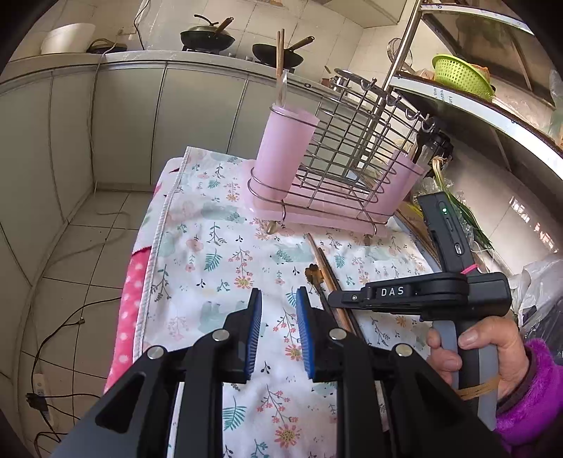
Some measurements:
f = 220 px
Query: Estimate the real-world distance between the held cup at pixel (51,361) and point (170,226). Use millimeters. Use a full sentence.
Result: I'd need a view that shows the held cup, and this one doesn't.
